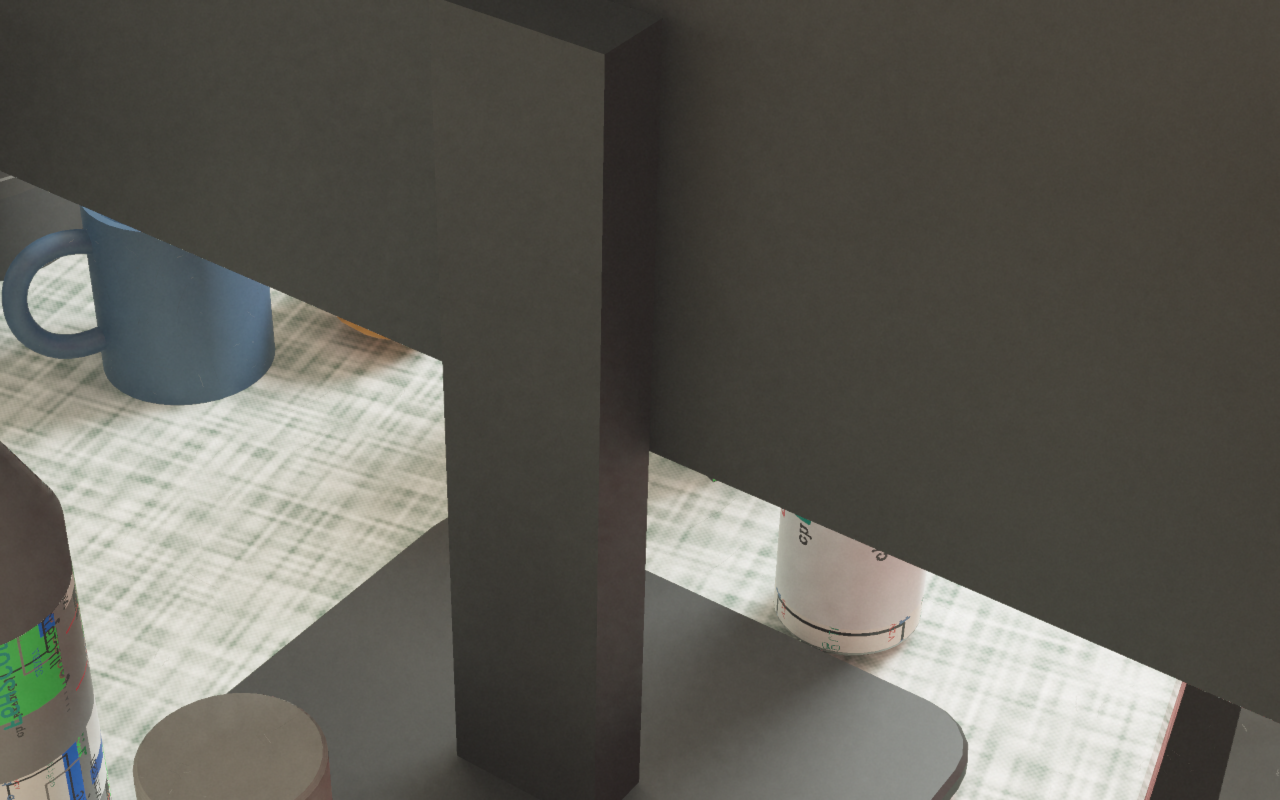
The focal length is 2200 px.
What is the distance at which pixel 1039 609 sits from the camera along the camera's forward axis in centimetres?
57.6

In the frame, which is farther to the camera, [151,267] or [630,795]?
[151,267]

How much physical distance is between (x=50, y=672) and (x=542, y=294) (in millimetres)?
182

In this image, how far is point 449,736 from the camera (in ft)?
2.378

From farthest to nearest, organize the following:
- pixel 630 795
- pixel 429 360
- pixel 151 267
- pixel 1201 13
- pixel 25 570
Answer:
pixel 429 360 → pixel 151 267 → pixel 630 795 → pixel 25 570 → pixel 1201 13

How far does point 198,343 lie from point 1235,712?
83.1 cm

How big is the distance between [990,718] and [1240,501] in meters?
0.245

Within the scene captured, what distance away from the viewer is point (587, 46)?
53.9 cm

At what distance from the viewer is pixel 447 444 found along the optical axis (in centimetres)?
64.3

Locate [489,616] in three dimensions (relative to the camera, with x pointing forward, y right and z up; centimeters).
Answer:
(67.1, -4.6, -6.6)

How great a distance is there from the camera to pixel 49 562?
613mm

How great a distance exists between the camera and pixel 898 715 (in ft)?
2.420

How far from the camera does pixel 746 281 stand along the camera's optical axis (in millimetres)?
581

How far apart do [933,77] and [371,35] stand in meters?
0.179

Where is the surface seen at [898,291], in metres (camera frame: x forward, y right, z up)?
(0.552, 0.065, 0.027)

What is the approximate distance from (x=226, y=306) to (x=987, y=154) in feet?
1.413

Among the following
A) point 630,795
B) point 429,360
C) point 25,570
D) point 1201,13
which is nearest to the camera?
point 1201,13

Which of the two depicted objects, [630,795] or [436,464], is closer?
[630,795]

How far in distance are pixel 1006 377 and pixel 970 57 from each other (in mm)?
84

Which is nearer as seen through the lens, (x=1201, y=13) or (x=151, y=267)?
(x=1201, y=13)

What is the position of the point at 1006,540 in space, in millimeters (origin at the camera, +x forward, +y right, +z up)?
(572, 95, -36)

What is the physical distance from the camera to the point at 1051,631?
2.587 feet

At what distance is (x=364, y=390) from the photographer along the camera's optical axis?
0.899 metres
